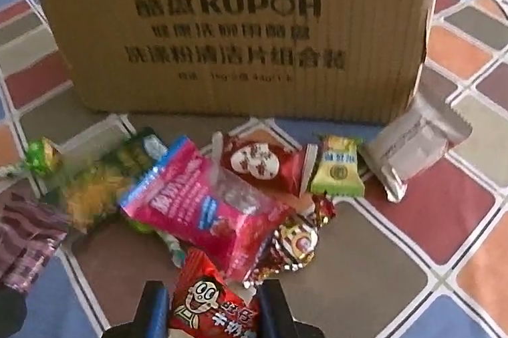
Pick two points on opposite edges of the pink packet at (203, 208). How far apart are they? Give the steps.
Actual size: about 6.9 cm
Edge pixels: (148, 171), (263, 248)
Size in the image = sqrt((263 - 148)^2 + (248 - 171)^2) = 138 px
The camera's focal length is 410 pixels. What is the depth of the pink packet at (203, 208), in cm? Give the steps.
Depth = focal length * actual size / size in the image = 410 * 6.9 / 138 = 20.5 cm
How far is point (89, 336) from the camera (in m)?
0.190
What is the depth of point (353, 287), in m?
0.188
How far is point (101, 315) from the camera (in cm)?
19.7
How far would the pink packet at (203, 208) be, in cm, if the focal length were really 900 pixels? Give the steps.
Depth = focal length * actual size / size in the image = 900 * 6.9 / 138 = 45.0 cm
